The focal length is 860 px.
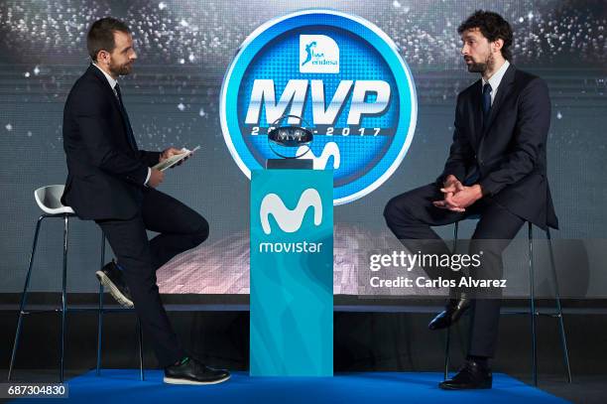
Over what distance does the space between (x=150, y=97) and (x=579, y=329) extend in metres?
3.06

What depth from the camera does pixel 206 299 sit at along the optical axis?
563 centimetres

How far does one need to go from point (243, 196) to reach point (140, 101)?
0.92m

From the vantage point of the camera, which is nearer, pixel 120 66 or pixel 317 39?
pixel 120 66

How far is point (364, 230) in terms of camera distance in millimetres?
5691

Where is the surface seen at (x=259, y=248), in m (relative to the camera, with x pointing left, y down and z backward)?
(0.21, 0.22, -4.06)

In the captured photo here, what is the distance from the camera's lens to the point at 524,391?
369cm

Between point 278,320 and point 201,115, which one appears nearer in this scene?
point 278,320

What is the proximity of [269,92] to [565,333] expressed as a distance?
248 centimetres

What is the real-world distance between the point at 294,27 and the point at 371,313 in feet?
7.29

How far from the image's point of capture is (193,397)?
344 centimetres

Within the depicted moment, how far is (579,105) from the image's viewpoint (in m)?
5.67

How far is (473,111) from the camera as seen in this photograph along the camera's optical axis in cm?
414

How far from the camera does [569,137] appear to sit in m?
5.68

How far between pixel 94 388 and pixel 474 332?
164 centimetres

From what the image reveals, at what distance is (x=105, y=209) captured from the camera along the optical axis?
3781 millimetres

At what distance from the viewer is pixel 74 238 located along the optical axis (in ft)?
18.7

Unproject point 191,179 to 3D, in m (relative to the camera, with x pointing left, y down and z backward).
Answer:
(0.74, -0.15, -5.73)

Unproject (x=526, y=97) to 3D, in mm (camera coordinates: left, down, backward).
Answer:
(-1009, -472, -3902)

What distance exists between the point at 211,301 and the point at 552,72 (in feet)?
8.85
